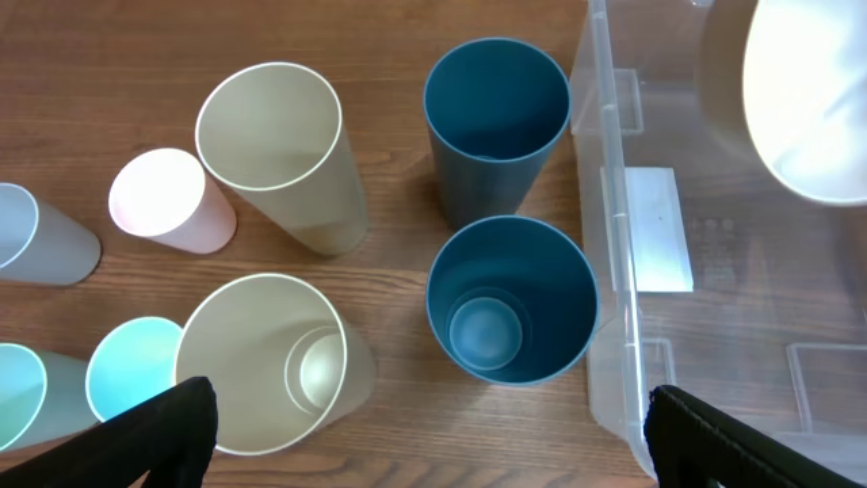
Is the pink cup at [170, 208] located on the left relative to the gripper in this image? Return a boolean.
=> True
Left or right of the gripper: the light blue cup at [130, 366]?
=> Left
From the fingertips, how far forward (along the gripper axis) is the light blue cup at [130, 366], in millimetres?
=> Around 188mm
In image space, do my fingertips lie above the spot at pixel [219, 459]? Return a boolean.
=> True
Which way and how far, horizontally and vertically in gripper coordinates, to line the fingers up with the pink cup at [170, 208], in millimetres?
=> 221mm left; 60mm down
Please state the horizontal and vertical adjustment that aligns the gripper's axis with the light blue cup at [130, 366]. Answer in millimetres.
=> 234mm left; 159mm down
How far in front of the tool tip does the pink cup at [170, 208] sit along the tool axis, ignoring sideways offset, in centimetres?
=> Around 26.9cm
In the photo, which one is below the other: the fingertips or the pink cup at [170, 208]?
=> The fingertips
